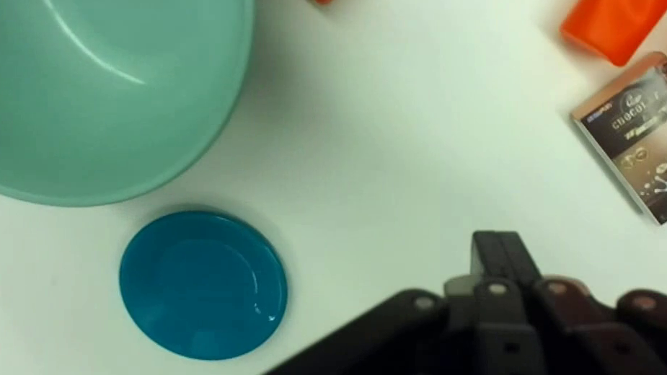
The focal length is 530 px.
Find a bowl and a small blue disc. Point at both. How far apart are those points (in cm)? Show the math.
Bowl: pixel (77, 76), depth ≈ 27.4 cm
Small blue disc: pixel (204, 285), depth ≈ 32.4 cm
Offset across the image ≈ 12.6 cm
Depth offset = 32.4 - 27.4 = 5.0 cm
Total distance = sqrt(offset across the image^2 + depth offset^2) = sqrt(12.6^2 + 5.0^2) = 13.6 cm
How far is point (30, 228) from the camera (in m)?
0.318
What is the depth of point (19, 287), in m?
0.333
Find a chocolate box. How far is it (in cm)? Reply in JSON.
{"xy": [660, 138], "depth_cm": 26.6}
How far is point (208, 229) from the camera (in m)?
0.308
